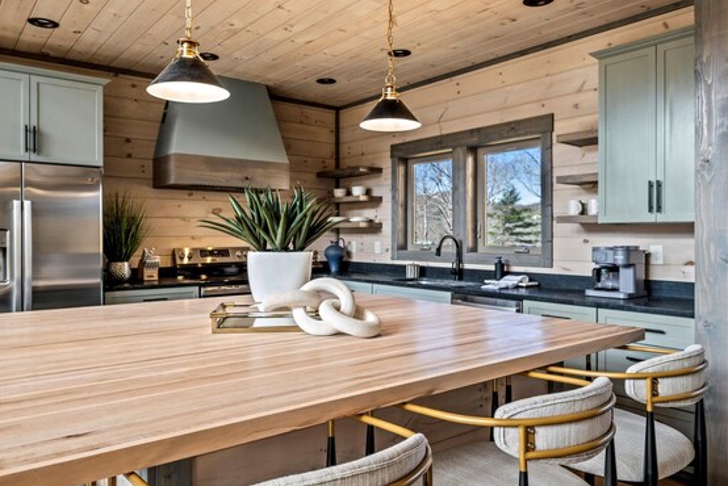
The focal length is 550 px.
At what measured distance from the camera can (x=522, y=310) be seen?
3.21 m

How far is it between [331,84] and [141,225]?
6.43 feet

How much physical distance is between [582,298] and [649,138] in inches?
35.7

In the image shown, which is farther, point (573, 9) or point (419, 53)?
point (419, 53)

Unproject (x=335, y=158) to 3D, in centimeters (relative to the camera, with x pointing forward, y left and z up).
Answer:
(553, 29, 85)

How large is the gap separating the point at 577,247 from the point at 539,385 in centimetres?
169

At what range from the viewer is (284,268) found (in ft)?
6.27

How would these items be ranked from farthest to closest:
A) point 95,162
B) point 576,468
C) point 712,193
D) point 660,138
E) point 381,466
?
point 95,162 > point 660,138 > point 712,193 > point 576,468 > point 381,466

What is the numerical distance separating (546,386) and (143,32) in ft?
10.2

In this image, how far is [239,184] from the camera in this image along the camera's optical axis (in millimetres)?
4416

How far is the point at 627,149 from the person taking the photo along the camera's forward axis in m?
3.00

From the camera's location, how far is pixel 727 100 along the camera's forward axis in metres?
2.28

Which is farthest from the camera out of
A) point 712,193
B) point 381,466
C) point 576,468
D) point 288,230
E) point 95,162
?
point 95,162

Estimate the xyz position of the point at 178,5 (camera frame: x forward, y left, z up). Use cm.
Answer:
(305, 105, 133)

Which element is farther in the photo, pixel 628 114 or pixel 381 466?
pixel 628 114

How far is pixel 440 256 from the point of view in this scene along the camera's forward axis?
448 cm

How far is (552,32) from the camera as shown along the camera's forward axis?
3.51 metres

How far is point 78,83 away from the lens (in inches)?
139

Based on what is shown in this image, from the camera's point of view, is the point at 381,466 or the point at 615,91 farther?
the point at 615,91

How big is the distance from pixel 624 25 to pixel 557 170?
0.93 meters

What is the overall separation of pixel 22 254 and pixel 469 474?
119 inches

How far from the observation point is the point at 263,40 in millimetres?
3629

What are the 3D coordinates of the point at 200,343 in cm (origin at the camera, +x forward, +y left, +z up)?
(146, 44, -27)
